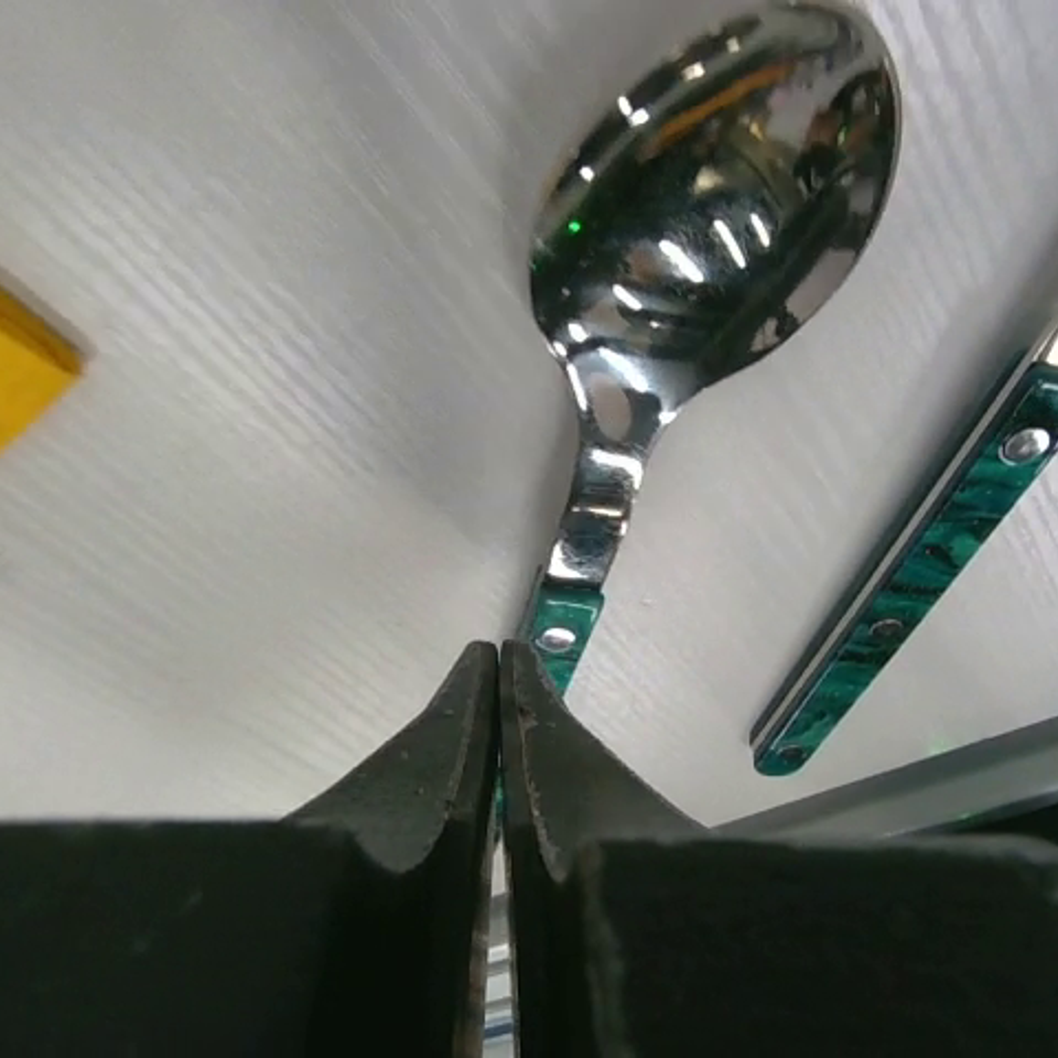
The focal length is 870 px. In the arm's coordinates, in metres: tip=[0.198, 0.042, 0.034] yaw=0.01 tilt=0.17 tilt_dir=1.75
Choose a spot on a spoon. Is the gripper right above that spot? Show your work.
Spoon: pixel (719, 203)
Spot straight below the gripper: (503, 567)
Gap right in the image ~ 0.026 m
Gap up in the image ~ 0.077 m
Image right, in the arm's axes = (cos(yaw), sin(yaw)) = (cos(0.01), sin(0.01)) = (1.000, 0.010)
Image up, in the arm's axes = (-sin(yaw), cos(yaw)) = (-0.010, 1.000)
Move = gap right * image right + gap up * image up = 0.026 * (1.000, 0.010) + 0.077 * (-0.010, 1.000) = (0.025, 0.077) m
Target = tip + move = (0.198, 0.042) + (0.025, 0.077) = (0.223, 0.119) m
Distance to move = sqrt(0.025**2 + 0.077**2) = 0.081 m
Lined up (within 0.02 m)? 0.081 >= 0.02, so no
